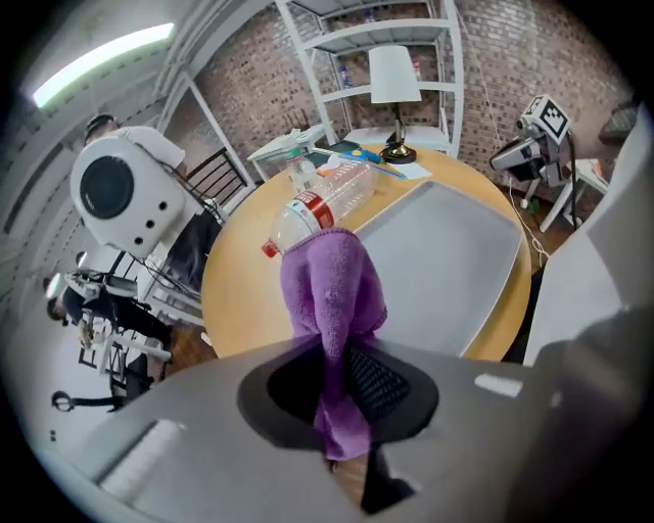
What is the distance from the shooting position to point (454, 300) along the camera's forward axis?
0.223 meters

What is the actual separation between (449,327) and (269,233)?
511 millimetres

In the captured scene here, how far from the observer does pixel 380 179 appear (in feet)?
1.553

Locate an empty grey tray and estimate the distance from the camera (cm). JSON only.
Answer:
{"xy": [438, 255], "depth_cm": 27.4}

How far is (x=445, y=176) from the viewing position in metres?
0.412

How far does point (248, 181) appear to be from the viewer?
8.755 feet

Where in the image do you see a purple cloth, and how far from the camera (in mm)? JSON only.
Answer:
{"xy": [332, 286], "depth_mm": 99}

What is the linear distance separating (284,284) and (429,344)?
24.0cm

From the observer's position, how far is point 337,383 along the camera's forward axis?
0.094 metres

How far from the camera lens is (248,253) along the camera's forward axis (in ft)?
1.457

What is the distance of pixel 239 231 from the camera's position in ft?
1.750

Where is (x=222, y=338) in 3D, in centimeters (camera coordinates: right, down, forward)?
(-26.5, 19.1, 30.8)

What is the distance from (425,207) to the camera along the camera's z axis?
34.9 centimetres

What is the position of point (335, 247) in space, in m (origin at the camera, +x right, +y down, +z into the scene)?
(0.003, -0.009, 0.103)

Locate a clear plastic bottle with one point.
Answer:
(325, 199)

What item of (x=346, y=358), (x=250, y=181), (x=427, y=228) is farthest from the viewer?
(x=250, y=181)

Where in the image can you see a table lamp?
[393, 82]

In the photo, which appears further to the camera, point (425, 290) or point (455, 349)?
point (425, 290)

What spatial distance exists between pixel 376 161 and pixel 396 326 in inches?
22.66

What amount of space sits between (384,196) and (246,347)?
52.8 cm

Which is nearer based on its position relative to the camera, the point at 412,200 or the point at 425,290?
the point at 425,290
